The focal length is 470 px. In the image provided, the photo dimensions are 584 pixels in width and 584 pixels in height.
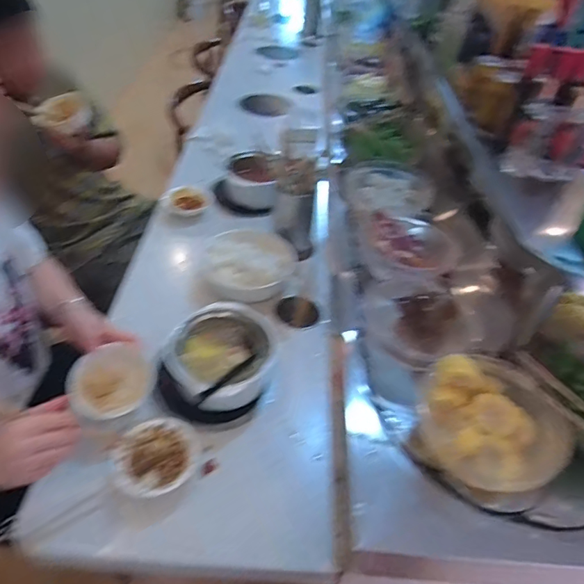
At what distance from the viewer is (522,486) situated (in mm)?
606

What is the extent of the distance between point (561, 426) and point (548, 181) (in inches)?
15.12

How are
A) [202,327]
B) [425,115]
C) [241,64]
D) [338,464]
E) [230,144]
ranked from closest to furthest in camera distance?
[338,464] < [202,327] < [230,144] < [425,115] < [241,64]

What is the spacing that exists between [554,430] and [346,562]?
0.33 meters

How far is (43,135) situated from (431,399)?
3.321ft

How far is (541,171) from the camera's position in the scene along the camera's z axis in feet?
2.50

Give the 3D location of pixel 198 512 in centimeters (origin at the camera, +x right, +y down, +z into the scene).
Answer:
(-14.3, 33.6, 72.3)

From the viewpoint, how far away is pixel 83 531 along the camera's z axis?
66.4cm

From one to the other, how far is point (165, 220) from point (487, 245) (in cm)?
76.8

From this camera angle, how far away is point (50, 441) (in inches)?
22.17

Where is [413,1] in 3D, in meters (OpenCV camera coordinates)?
(0.420, -1.007, 1.639)

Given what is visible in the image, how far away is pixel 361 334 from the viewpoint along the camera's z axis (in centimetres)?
81.9

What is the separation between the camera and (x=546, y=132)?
725mm

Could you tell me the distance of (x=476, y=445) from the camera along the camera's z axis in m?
0.63

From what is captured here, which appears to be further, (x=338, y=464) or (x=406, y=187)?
(x=406, y=187)

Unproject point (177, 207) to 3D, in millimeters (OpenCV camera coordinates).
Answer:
(-284, -210, 1175)

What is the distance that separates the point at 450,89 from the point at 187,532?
1.01m

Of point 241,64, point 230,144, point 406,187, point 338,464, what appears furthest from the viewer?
point 241,64

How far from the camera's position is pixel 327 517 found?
2.337 ft

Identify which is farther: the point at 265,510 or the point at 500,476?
the point at 265,510

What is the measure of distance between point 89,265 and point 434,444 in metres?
0.99

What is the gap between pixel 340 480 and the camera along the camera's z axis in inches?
27.76
